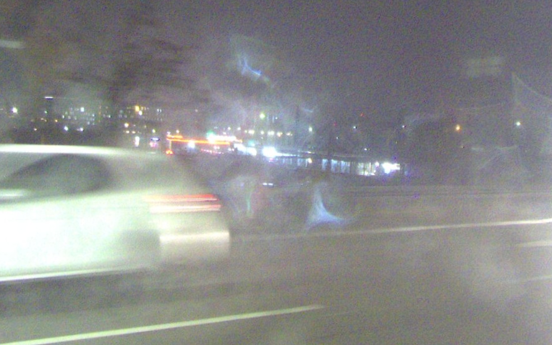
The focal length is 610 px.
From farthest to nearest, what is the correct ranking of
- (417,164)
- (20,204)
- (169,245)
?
(417,164)
(169,245)
(20,204)

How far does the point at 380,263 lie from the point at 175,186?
3178 millimetres

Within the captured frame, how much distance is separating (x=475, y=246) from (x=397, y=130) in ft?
78.4

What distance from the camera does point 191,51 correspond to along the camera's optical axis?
1573 cm

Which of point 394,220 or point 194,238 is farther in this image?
point 394,220

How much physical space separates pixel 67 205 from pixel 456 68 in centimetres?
1131

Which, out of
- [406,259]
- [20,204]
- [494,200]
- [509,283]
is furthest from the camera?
[494,200]

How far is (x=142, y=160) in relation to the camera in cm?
737

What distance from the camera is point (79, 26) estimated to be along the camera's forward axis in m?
15.3

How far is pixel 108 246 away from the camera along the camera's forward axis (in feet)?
19.6

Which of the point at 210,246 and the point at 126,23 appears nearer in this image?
the point at 210,246

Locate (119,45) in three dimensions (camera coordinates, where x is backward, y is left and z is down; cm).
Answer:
(-1694, 447, -347)

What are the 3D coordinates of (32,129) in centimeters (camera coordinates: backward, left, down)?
(-1650, 684, -114)

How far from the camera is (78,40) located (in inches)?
617

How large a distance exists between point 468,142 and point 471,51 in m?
2.05

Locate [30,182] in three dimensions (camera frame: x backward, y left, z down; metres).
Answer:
(-5.53, 2.32, 0.09)

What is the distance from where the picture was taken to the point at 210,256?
6.68 meters

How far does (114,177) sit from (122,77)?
1155cm

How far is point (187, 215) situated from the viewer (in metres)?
6.49

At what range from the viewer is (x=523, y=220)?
14.4 metres

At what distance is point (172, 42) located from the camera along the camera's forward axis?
60.0 ft

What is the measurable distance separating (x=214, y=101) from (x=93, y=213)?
42.5 ft

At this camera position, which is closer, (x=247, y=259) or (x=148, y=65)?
(x=247, y=259)
